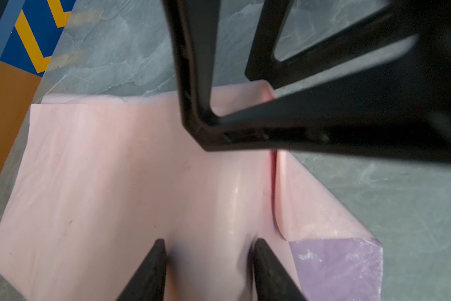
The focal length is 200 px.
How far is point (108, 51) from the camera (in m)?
0.28
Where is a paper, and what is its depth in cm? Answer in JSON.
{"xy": [116, 177], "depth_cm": 11.9}
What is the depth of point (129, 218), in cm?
10.9
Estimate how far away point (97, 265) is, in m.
0.11
